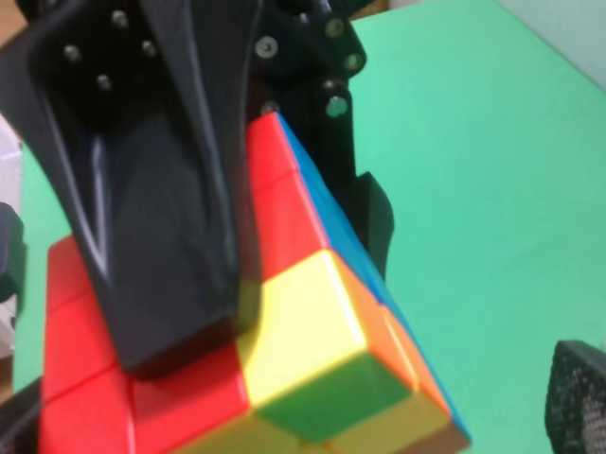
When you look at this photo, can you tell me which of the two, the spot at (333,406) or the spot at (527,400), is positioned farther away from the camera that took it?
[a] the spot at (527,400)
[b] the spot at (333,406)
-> a
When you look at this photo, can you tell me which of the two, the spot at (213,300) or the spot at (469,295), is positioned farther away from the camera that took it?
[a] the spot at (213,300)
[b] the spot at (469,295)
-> b
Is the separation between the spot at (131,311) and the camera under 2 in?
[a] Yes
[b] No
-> b
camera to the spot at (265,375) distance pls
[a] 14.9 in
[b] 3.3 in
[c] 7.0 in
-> b
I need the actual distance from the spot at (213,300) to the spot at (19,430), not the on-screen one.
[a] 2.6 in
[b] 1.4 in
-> b
